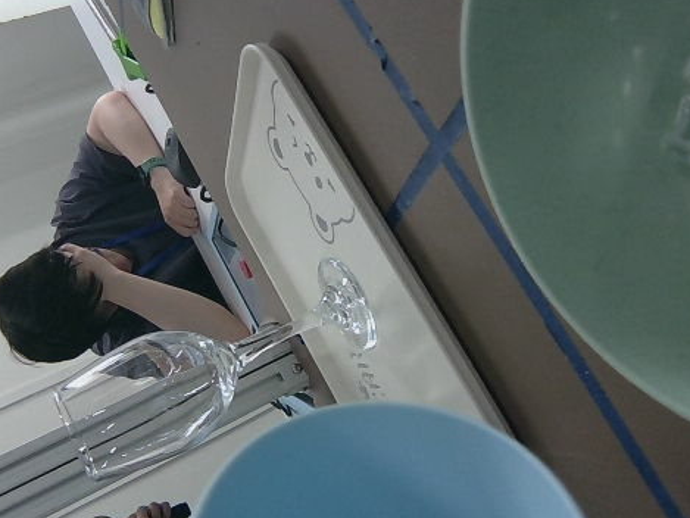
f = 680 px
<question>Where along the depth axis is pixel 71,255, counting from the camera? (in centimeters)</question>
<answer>121.0 centimeters</answer>
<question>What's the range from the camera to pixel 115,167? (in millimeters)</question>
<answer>1433 millimeters</answer>
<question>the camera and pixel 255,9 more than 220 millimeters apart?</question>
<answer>yes</answer>
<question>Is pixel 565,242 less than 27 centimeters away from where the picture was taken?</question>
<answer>yes</answer>
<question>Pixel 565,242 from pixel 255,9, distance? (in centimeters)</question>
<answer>29.9 centimeters</answer>
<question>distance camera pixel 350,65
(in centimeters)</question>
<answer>34.7 centimeters</answer>
